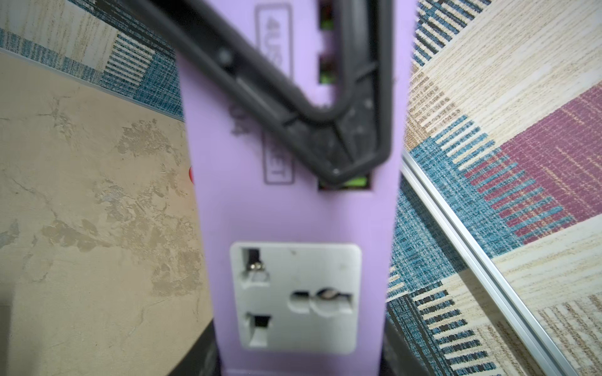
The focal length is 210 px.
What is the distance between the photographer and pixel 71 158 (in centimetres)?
34.7

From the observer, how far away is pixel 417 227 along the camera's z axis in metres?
0.409

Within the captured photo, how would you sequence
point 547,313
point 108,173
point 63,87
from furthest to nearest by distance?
point 63,87 > point 108,173 > point 547,313

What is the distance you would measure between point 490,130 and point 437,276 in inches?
9.87

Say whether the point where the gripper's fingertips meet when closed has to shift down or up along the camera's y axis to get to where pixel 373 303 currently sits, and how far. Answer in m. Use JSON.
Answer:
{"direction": "up", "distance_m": 0.021}

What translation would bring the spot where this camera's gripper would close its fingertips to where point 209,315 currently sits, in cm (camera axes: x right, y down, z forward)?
(-15.2, 15.8, 27.0)

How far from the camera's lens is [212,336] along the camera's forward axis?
0.226ft

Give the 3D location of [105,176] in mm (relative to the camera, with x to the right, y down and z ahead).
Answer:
(-336, -16, 369)

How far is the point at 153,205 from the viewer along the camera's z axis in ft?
1.319

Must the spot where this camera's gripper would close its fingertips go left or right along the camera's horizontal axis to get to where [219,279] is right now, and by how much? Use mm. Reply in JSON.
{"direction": "left", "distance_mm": 23}

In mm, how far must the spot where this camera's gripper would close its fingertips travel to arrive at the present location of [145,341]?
321

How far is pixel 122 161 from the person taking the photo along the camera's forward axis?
1.332 feet

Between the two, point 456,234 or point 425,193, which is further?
point 425,193

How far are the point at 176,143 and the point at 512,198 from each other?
0.681m

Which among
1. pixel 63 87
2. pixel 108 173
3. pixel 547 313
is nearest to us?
pixel 547 313

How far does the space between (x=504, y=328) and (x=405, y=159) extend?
285 millimetres

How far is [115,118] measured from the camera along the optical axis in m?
0.446

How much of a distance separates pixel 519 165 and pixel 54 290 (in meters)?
0.662

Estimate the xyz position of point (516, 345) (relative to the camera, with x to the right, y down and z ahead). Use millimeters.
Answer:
(323, 219, 312)

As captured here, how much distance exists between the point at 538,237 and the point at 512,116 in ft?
0.581

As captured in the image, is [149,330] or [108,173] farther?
[108,173]

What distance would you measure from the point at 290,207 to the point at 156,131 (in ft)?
1.896

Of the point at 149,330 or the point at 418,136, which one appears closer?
the point at 149,330

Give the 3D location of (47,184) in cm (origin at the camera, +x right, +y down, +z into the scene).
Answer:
(-36.4, -0.2, 30.8)

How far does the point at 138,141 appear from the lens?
455 mm

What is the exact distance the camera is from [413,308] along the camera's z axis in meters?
0.398

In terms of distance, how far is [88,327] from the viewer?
260mm
